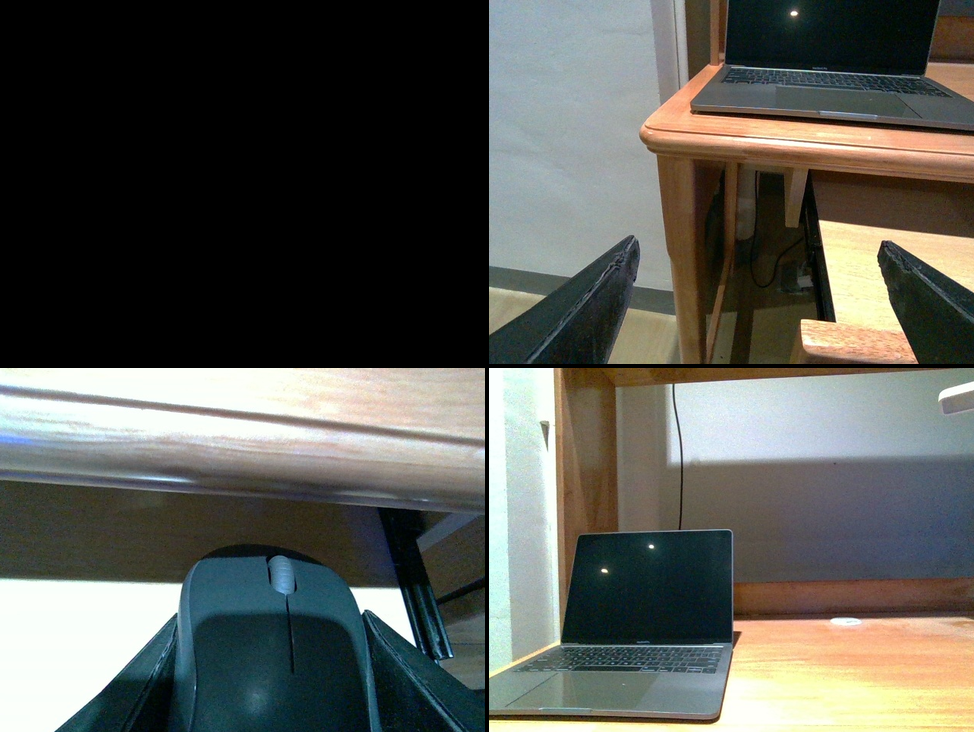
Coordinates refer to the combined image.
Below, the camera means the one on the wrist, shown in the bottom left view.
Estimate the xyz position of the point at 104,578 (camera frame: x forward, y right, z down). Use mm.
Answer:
(124, -55, 11)

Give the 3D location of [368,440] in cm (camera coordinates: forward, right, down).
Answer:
(6.4, 2.6, -2.3)

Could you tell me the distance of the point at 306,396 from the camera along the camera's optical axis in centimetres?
6.3

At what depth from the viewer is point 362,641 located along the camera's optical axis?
0.09m

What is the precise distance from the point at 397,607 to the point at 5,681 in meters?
0.15

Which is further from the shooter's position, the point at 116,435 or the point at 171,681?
the point at 171,681

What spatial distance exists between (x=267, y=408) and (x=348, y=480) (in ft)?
0.07

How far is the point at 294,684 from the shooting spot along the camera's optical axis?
0.07 meters

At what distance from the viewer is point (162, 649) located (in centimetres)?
8.0

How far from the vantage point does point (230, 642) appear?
7.7cm

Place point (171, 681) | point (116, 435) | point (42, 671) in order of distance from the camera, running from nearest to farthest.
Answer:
point (116, 435) → point (171, 681) → point (42, 671)

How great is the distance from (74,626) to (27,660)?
1.7 centimetres

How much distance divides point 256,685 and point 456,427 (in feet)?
0.24

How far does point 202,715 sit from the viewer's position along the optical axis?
6.9cm

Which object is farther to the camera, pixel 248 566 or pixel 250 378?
pixel 248 566

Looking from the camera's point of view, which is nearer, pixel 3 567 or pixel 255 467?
pixel 255 467

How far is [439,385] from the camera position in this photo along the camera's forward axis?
69 mm

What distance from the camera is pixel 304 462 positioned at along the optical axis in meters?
0.06

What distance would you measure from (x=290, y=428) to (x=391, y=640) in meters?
0.06

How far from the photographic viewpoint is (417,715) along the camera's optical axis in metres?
0.07

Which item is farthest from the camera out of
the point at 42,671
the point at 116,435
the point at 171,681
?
the point at 42,671

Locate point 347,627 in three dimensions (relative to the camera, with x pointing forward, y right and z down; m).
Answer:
(0.087, 0.029, 0.022)

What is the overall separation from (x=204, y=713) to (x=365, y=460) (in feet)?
0.21
